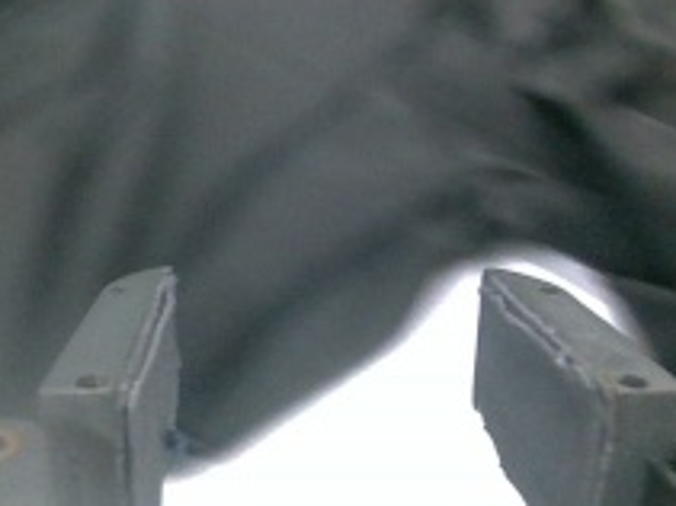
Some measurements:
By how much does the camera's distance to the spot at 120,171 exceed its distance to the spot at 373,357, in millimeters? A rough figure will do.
26 mm

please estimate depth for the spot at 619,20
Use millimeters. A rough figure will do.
212 mm

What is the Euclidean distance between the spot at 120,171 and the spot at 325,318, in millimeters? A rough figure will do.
65 mm

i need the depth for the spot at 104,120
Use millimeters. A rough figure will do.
180 mm

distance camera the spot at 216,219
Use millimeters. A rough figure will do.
162 mm

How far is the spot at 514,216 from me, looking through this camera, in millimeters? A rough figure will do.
166 mm

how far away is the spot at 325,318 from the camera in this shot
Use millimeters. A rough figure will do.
149 mm

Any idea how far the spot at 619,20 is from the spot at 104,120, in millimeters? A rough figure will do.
149 mm

